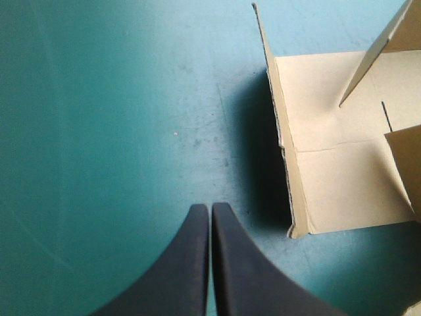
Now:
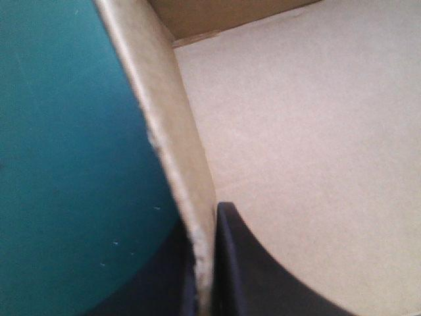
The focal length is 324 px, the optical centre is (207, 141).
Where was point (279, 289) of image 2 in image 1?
on the gripper
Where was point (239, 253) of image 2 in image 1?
on the gripper
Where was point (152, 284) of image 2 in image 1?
on the gripper
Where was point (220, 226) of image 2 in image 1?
on the gripper
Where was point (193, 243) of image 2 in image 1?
on the gripper
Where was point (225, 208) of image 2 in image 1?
on the gripper
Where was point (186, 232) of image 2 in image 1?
on the gripper
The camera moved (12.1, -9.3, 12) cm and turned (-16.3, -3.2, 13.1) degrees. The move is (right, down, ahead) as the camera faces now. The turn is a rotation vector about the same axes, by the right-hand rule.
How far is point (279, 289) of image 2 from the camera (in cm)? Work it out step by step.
In image 1: it moves with the camera, so can't triangulate
Estimated depth ≈ 6.6 cm
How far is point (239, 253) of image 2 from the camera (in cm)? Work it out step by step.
In image 1: it moves with the camera, so can't triangulate
Estimated depth ≈ 8.2 cm
